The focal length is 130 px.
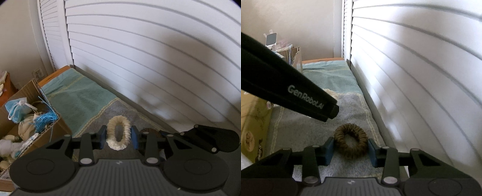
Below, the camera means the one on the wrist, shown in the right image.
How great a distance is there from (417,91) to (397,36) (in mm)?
74

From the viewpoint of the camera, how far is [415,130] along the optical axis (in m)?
0.134

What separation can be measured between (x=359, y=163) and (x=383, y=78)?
13.0 cm

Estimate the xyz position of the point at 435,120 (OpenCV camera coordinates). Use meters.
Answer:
(0.065, 0.018, 0.104)

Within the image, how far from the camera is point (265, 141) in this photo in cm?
14.3

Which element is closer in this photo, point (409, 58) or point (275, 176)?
point (275, 176)

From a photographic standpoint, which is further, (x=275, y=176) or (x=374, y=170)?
(x=374, y=170)

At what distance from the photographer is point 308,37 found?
805 mm

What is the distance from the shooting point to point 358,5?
0.284 metres

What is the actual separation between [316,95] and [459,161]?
0.109 meters

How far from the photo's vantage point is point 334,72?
0.333m

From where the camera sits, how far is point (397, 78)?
0.166m

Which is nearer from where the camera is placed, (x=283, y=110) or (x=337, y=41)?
(x=283, y=110)

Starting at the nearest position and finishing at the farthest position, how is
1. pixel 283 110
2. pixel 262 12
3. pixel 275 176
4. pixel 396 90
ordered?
pixel 275 176, pixel 396 90, pixel 283 110, pixel 262 12

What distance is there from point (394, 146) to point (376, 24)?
0.196m

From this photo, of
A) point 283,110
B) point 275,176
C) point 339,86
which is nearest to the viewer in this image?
point 275,176

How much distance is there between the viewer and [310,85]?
0.203ft

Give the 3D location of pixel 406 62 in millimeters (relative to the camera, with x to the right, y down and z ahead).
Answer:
(50, -41, 142)

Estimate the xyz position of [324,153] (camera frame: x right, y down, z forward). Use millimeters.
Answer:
(-26, 40, 88)

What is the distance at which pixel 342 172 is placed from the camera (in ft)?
0.429

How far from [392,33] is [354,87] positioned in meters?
0.145

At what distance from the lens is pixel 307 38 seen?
807 mm
